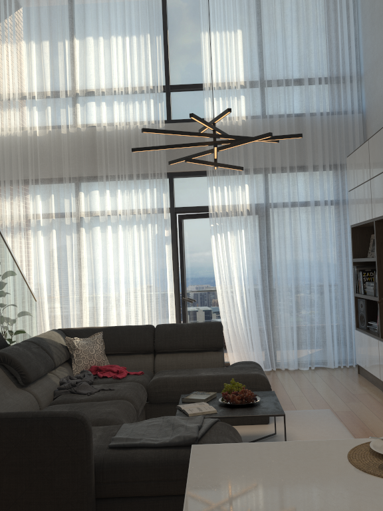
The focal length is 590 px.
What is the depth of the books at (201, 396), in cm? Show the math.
Edge pixels: (181, 398), (216, 396)
Actual size ≈ 25.2 cm
Apparent size = √((216 − 181)² + (398 − 396)²) = 35 px
Depth = focal length × actual size ÷ apparent size = 590 × 25.2 ÷ 35 = 424.8 cm
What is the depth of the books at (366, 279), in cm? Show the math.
Edge pixels: (366, 269), (366, 294)
Actual size ≈ 28.5 cm
Apparent size = 294 − 269 = 25 px
Depth = focal length × actual size ÷ apparent size = 590 × 28.5 ÷ 25 = 672.6 cm
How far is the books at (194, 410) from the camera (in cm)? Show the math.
Edge pixels: (179, 410), (214, 407)
Actual size ≈ 23.5 cm
Apparent size = √((214 − 179)² + (410 − 407)²) = 35 px
Depth = focal length × actual size ÷ apparent size = 590 × 23.5 ÷ 35 = 396.1 cm
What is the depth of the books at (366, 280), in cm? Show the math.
Edge pixels: (367, 269), (367, 295)
Actual size ≈ 27.6 cm
Apparent size = 295 − 269 = 26 px
Depth = focal length × actual size ÷ apparent size = 590 × 27.6 ÷ 26 = 626.3 cm
